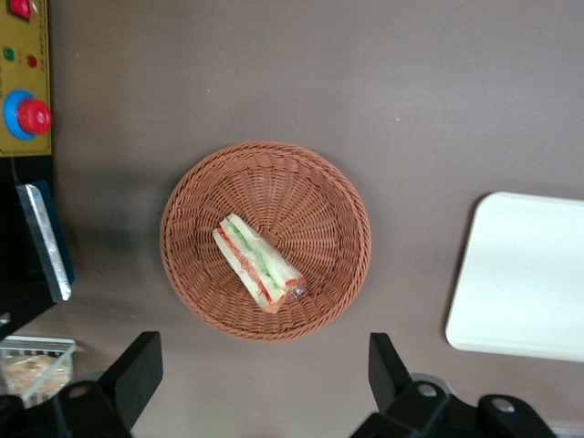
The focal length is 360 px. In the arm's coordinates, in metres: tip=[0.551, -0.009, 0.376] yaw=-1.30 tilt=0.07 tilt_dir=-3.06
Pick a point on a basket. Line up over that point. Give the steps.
Basket: pixel (295, 198)
Going straight down, the gripper lands at: (287, 202)
Error right in the image ≈ 0.011 m
Error up in the image ≈ 0.005 m
Image right, in the arm's axes = (cos(yaw), sin(yaw)) = (cos(-1.30), sin(-1.30)) = (0.267, -0.964)
Image up, in the arm's axes = (-sin(yaw), cos(yaw)) = (0.964, 0.267)
Move = error right × image right + error up × image up = 0.011 × (0.267, -0.964) + 0.005 × (0.964, 0.267) = (0.008, -0.009) m
Goal = tip + move = (0.551, -0.009) + (0.008, -0.009) = (0.559, -0.018) m
Distance to move = √(0.008² + (-0.009)²) = 0.012 m
Lined up to begin with (within 0.02 m)? 0.012 < 0.02, so yes
